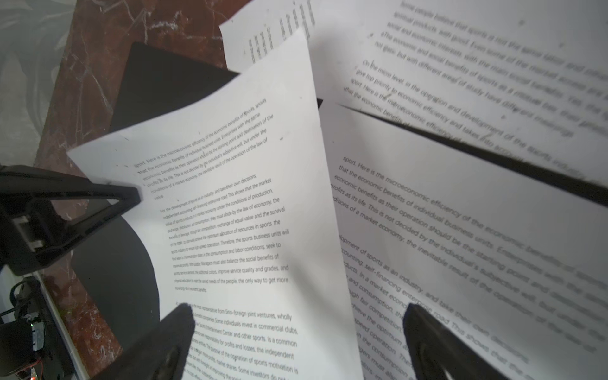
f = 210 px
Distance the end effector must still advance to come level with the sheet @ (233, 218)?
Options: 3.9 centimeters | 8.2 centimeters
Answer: 8.2 centimeters
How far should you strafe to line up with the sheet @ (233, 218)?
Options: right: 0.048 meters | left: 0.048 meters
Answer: left: 0.048 meters
